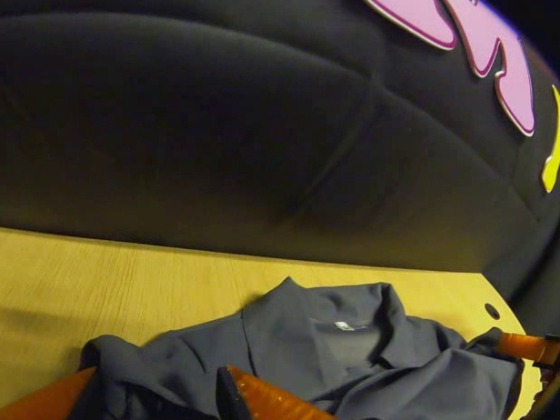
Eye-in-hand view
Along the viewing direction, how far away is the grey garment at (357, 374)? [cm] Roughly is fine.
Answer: 24 cm
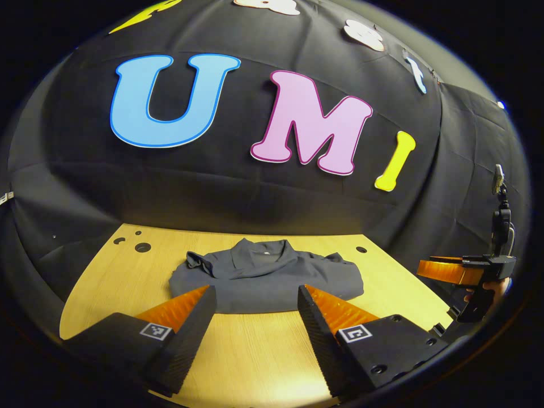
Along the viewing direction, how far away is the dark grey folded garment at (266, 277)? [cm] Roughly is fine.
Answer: 46 cm
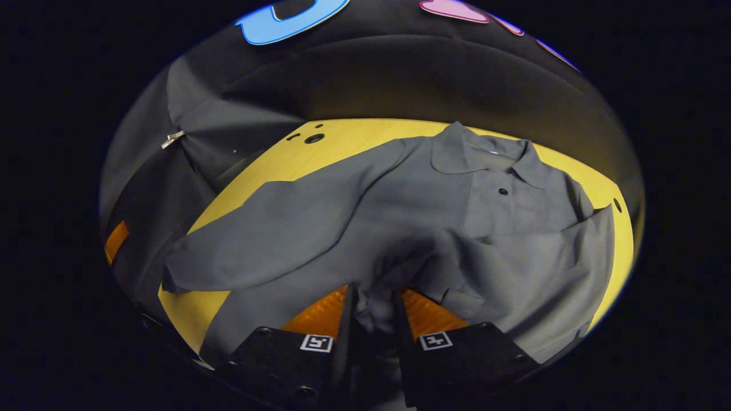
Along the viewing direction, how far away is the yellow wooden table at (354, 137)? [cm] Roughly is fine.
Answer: 38 cm
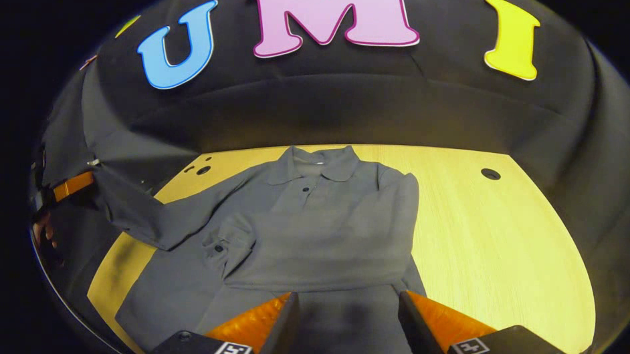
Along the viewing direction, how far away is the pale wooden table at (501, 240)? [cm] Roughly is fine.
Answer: 23 cm
